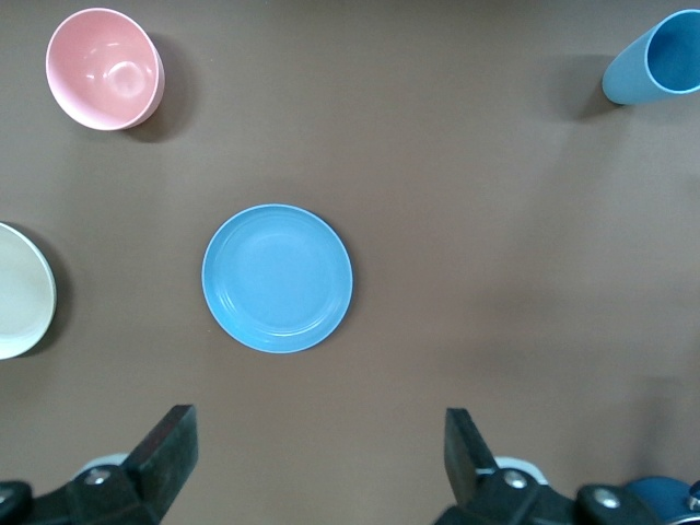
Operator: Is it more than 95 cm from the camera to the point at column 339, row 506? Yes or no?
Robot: no
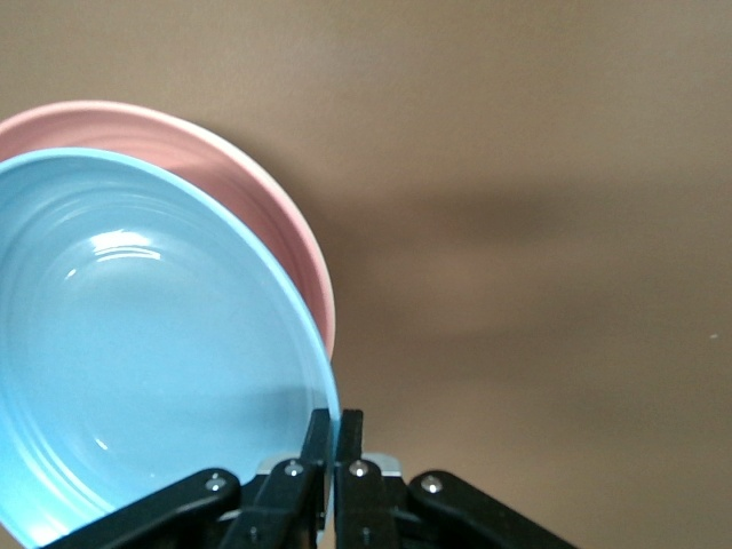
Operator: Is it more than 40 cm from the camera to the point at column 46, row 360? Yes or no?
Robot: no
